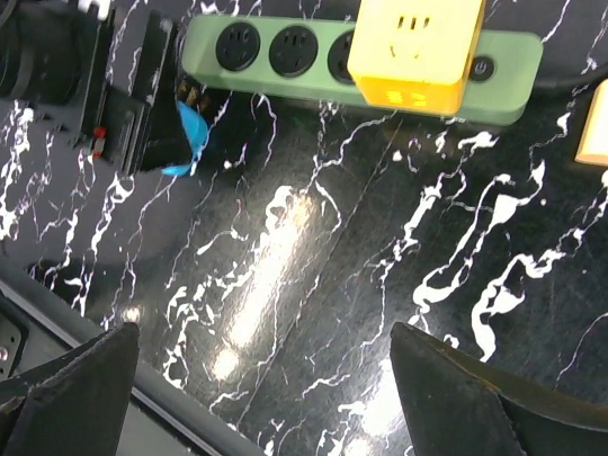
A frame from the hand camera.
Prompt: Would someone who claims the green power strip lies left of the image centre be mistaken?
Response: yes

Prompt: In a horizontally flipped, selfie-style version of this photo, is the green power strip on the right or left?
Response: left

